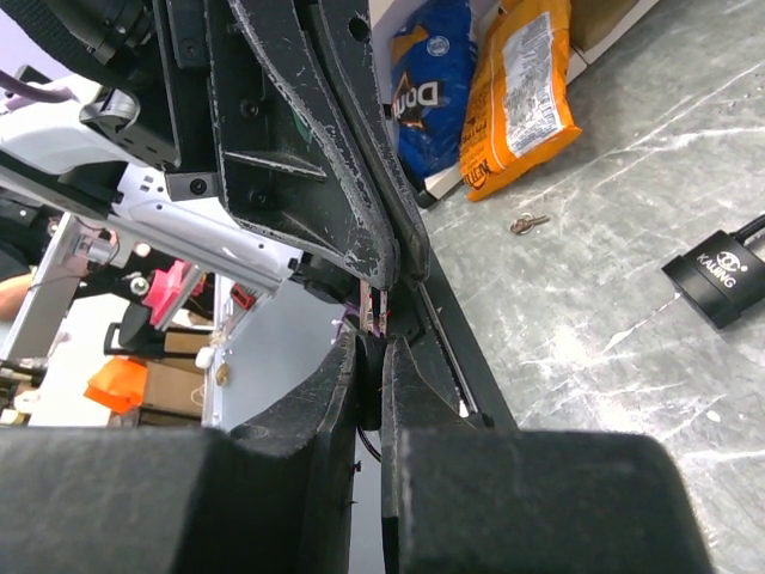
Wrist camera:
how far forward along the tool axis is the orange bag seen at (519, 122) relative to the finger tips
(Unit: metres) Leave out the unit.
0.356
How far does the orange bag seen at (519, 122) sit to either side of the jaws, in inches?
right: 5.3
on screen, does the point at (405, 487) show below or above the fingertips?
below
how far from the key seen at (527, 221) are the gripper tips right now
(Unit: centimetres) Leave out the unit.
39.3
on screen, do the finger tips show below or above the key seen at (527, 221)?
below
